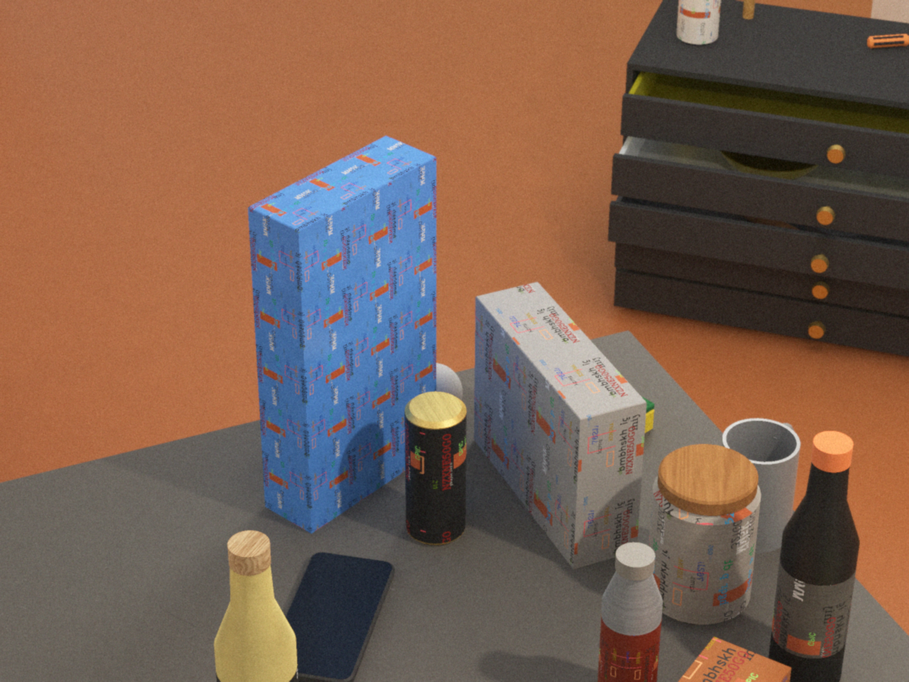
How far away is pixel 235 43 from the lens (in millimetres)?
4338

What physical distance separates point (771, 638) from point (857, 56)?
1.82 meters

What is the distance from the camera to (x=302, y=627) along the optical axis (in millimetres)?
1757

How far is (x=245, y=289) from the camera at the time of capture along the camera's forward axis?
11.634 feet

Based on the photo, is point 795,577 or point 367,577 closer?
point 795,577

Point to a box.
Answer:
(558, 423)

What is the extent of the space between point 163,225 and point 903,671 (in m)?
2.23

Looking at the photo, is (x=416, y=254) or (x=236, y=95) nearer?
(x=416, y=254)

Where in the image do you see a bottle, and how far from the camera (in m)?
[631,618], 1.619 m

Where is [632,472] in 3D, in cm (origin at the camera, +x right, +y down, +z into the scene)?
(15.2, 11.2, 180.1)

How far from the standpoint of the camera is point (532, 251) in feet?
11.98

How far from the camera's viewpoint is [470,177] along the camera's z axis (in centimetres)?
387.0

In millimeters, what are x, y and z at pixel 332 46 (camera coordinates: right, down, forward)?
(-250, -604, 4327)

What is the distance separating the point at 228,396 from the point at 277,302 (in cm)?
154.1

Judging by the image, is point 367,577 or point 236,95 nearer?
point 367,577

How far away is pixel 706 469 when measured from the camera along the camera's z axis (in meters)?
1.74

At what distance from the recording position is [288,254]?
1722 mm

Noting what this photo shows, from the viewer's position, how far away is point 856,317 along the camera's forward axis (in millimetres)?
3355

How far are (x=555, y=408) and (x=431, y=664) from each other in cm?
23.9
